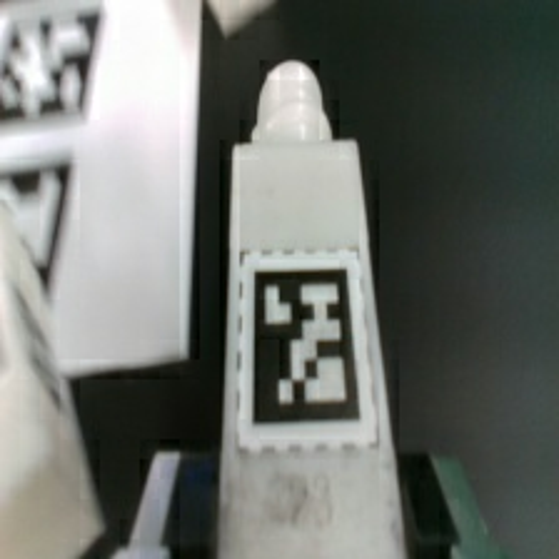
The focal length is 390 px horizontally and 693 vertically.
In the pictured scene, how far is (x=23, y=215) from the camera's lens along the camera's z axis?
15.6cm

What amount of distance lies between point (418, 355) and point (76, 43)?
17.8 cm

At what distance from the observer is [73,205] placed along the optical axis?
15.6 centimetres

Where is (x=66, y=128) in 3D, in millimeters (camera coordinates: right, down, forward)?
(-95, -36, 172)

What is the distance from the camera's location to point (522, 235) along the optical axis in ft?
0.442

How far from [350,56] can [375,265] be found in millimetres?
67

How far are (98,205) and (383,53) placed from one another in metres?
0.125

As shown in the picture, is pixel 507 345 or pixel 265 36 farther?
pixel 265 36

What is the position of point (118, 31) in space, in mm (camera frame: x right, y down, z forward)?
(-81, -68, 195)

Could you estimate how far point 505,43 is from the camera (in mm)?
171

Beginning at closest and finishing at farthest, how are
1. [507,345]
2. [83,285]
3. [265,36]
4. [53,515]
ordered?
[53,515] → [507,345] → [83,285] → [265,36]

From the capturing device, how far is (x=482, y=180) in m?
0.145

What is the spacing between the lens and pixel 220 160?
0.159m

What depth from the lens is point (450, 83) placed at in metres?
0.164

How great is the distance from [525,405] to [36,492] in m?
0.130

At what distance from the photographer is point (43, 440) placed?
0.091 m

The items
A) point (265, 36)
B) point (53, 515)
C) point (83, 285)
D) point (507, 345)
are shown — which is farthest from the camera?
point (265, 36)

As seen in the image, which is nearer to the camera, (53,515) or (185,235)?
(53,515)

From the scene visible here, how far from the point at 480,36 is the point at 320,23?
0.070m

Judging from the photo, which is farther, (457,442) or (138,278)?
(138,278)

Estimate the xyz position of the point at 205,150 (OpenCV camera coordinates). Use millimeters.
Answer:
(-32, -29, 162)

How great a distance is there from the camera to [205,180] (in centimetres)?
15.6

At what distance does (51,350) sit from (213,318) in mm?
50
